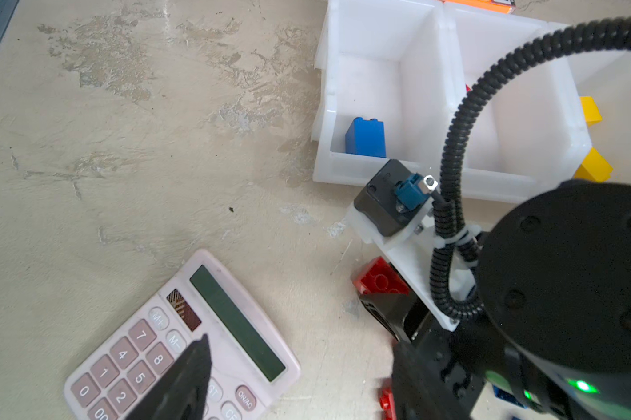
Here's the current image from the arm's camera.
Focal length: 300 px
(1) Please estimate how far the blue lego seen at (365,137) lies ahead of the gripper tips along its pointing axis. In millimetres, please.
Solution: about 226 mm
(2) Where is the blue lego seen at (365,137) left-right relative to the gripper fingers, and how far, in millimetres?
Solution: right by 67 mm
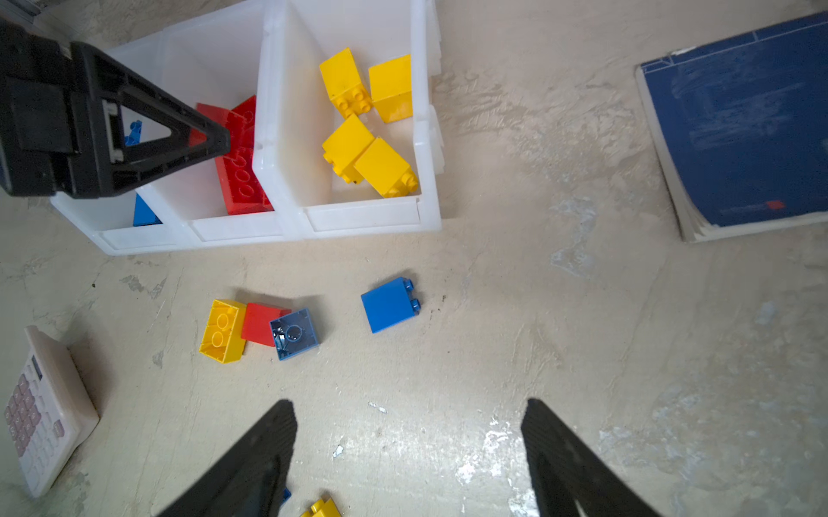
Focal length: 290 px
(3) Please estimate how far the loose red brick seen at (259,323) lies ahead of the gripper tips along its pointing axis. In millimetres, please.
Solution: about 151 mm
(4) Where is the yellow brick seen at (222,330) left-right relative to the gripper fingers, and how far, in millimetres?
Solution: left by 173 mm
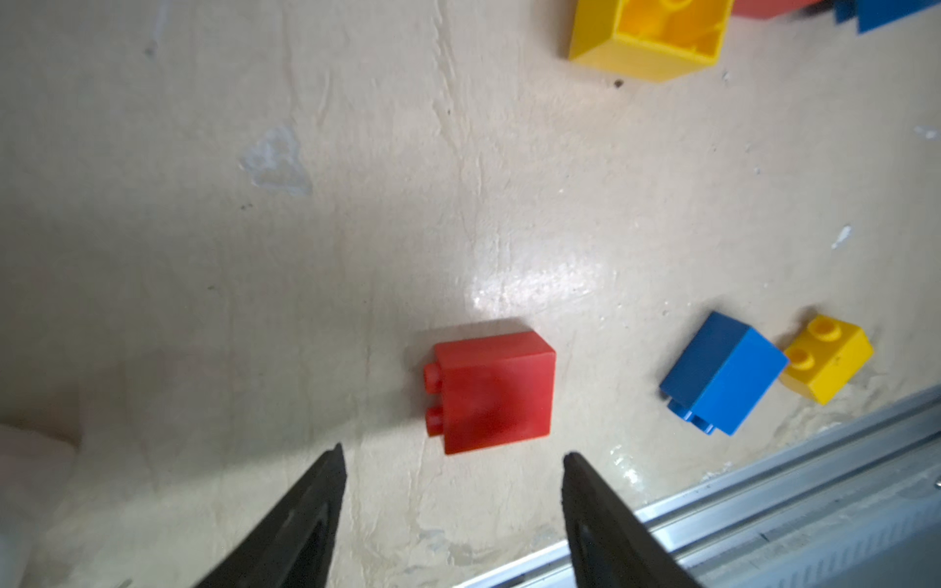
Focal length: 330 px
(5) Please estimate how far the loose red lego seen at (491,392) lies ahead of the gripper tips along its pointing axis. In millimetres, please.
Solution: about 20 mm
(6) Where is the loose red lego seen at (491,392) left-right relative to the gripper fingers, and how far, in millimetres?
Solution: right by 13 mm
